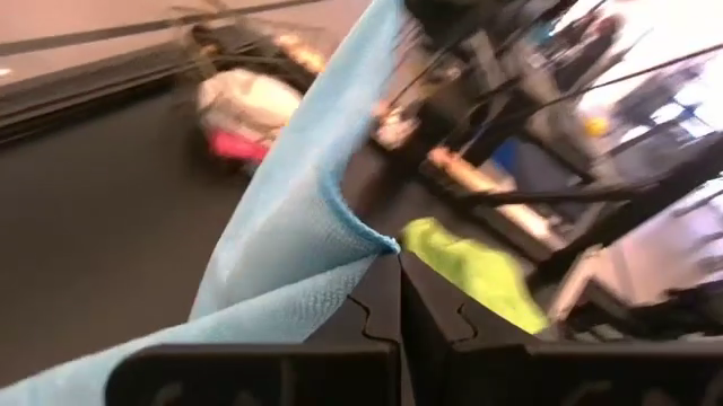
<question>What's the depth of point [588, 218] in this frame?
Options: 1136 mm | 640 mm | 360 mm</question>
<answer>640 mm</answer>
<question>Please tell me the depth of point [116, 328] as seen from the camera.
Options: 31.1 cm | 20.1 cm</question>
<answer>31.1 cm</answer>
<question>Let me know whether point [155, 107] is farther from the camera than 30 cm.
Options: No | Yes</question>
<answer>Yes</answer>
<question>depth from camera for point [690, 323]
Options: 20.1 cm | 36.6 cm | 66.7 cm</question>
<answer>66.7 cm</answer>
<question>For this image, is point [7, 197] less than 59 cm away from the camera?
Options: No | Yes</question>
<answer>Yes</answer>
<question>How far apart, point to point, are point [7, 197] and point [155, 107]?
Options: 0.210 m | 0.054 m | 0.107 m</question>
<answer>0.210 m</answer>
